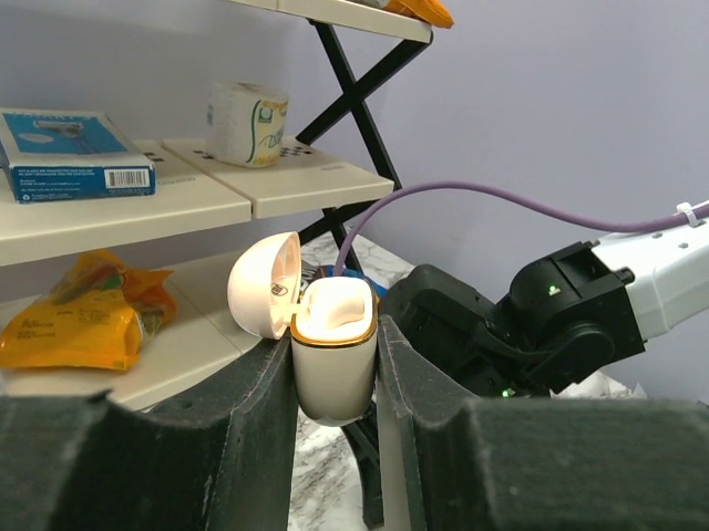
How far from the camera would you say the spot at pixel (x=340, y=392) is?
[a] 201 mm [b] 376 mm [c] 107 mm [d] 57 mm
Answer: c
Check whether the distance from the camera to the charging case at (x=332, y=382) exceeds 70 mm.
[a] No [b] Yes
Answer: b
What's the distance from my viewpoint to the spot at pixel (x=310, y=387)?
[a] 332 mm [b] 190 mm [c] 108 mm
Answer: c
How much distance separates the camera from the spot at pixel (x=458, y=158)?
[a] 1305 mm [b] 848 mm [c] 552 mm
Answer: b
